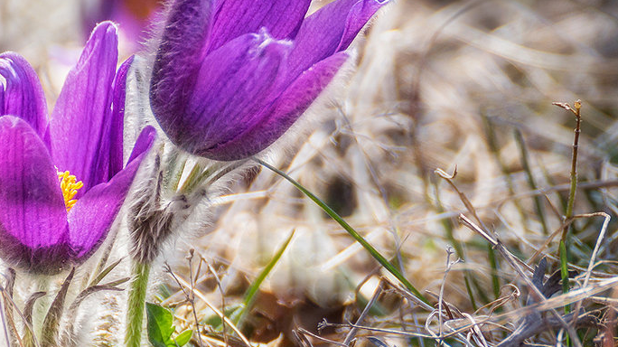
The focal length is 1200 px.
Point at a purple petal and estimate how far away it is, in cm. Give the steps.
Pixel: (86, 109)
Edge pixels: (74, 176), (102, 23)
Apparent span = √((102 - 74)² + (176 - 23)²) = 156 px
Actual span ≈ 2.4 cm
Distance from the camera = focal length × actual span / apparent span = 1200 × 2.4 / 156 = 18.5 cm
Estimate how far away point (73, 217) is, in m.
0.18
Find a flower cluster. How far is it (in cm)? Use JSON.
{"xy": [74, 143], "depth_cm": 18.8}
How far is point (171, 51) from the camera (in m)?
0.18
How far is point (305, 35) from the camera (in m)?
0.18
